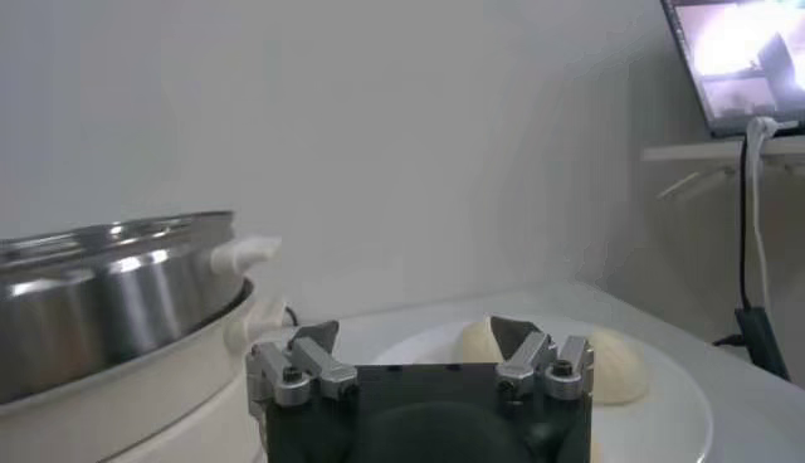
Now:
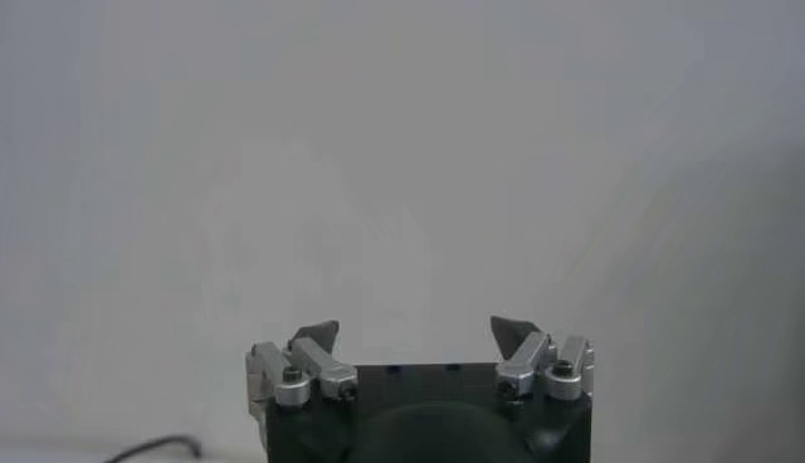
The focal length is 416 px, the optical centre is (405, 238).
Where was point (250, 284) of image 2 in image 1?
[311, 191]
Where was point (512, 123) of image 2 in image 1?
[458, 66]
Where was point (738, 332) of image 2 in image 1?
[615, 181]
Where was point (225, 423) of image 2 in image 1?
[307, 288]
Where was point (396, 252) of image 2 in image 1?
[400, 157]
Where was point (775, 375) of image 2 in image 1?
[641, 205]
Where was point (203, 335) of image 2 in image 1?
[285, 230]
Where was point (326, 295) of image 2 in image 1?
[360, 191]
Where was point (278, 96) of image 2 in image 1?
[313, 66]
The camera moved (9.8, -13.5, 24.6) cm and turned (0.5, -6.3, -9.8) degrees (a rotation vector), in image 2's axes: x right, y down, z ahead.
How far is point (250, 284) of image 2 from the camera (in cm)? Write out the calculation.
Same point in image 1: (311, 191)
Lens distortion: small
Without the rotation = (311, 191) rotated by (-0.5, 6.3, 9.8) degrees = (367, 184)
Parallax in x = 367 - 250 = 117 px
Pixels from centre = 367 - 405 = -38 px
Depth = (focal length × move right - pixels from centre × move ahead) / parallax = (416 × 9.8 - (-38) × 24.6) / 117 = (4076.8 - (-934.8)) / 117 = 5011.6 / 117 = 42.8 cm
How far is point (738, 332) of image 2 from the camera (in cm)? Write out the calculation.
Same point in image 1: (615, 181)
Lens distortion: small
Without the rotation = (615, 181) rotated by (-0.5, 6.3, 9.8) degrees = (683, 224)
Parallax in y = 224 - 332 = -108 px
Pixels from centre = 224 - 238 = -14 px
Depth = (focal length × move down - pixels from centre × move ahead) / parallax = (416 × (-13.5) - (-14) × 24.6) / (-108) = (-5616 - (-344.4)) / (-108) = -5271.6 / (-108) = 48.8 cm
